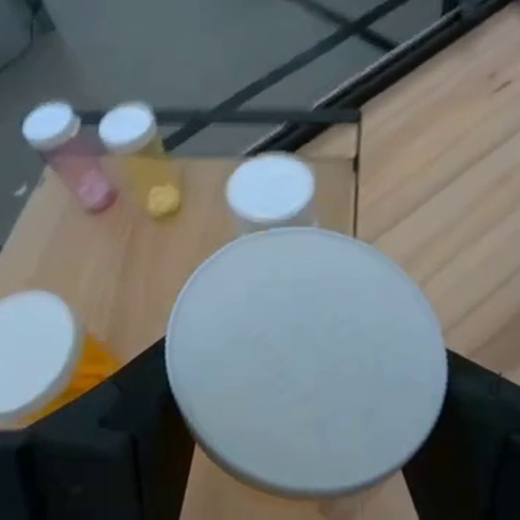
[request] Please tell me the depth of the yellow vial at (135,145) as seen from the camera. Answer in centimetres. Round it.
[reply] 22 cm
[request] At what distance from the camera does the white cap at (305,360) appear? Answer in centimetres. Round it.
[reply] 7 cm
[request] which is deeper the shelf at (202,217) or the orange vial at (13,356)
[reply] the shelf
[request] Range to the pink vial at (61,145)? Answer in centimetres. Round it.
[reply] 23 cm
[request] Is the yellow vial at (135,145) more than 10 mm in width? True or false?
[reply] true
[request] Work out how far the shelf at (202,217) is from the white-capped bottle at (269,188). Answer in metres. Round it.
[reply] 0.09 m
